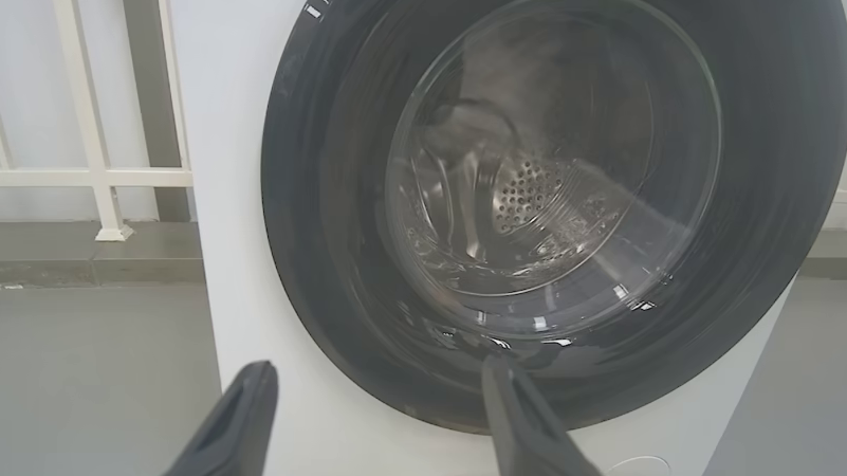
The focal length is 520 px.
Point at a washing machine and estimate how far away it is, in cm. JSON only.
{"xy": [519, 99], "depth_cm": 43.8}
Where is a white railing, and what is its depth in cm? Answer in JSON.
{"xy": [96, 177], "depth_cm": 113.7}
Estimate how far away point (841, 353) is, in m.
1.066
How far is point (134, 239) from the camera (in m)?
1.191
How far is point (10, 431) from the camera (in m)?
0.774
